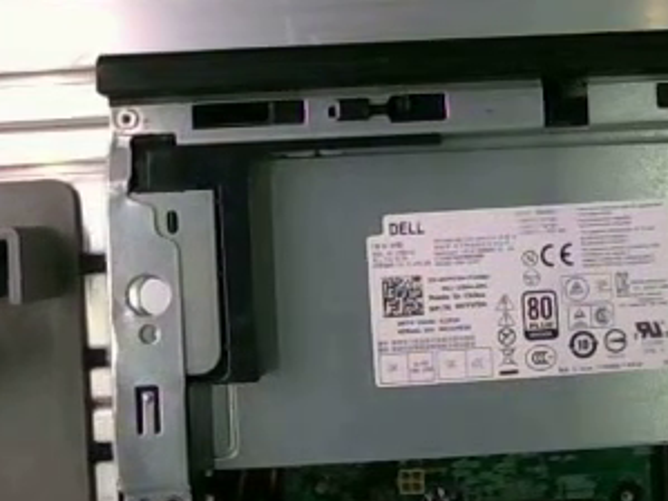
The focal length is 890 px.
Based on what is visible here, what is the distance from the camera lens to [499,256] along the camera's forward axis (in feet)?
0.720

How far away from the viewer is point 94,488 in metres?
0.379

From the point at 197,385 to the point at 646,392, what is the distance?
111 mm

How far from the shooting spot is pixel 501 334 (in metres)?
0.220

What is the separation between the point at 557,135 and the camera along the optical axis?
0.710ft

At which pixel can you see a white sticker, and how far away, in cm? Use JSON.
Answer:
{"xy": [535, 298], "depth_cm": 22.0}

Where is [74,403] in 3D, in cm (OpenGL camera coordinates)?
(-10.8, -6.4, -37.5)

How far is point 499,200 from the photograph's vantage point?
0.718ft

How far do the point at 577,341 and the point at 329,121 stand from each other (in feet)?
0.268

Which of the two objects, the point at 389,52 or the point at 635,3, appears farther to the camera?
the point at 635,3

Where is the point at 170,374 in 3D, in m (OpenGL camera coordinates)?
(-0.038, -0.028, -0.208)

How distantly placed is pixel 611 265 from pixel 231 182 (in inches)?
3.77

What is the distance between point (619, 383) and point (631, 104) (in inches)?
2.72

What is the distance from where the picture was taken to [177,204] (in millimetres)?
207

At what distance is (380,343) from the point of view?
220mm

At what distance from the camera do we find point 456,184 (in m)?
0.219

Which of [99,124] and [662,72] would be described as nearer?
[662,72]
